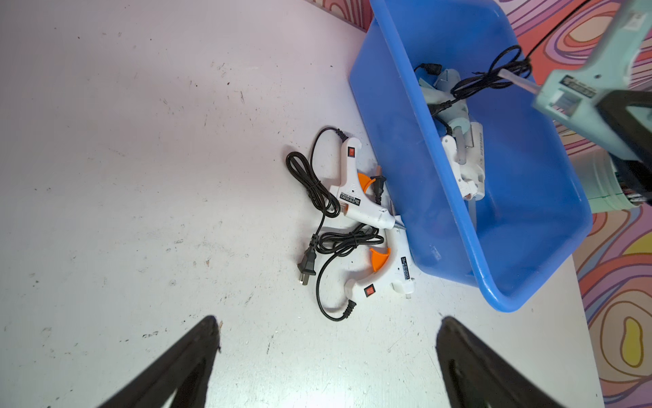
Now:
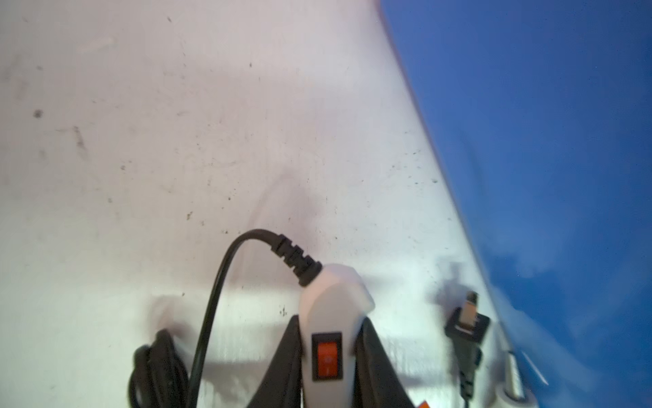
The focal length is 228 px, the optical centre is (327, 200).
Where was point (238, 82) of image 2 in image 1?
[299, 92]
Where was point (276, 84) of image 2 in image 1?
[312, 97]
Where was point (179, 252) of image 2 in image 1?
[274, 144]
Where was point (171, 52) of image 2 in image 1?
[277, 77]
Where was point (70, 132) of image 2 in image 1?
[239, 93]
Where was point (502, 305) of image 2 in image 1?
[390, 189]
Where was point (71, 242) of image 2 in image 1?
[234, 130]
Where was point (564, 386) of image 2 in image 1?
[407, 204]
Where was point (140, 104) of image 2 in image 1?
[264, 90]
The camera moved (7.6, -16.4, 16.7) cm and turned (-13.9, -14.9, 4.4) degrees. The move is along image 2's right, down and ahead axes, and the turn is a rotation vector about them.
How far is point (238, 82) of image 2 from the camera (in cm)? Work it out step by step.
Same point in image 1: (299, 92)
Lens distortion: small, but non-square pixels can throw off triangulation
Depth by eye ≈ 12.5 cm
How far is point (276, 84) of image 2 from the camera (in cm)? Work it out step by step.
Same point in image 1: (312, 97)
Lens distortion: small, but non-square pixels can throw off triangulation
Depth by eye ≈ 12.8 cm
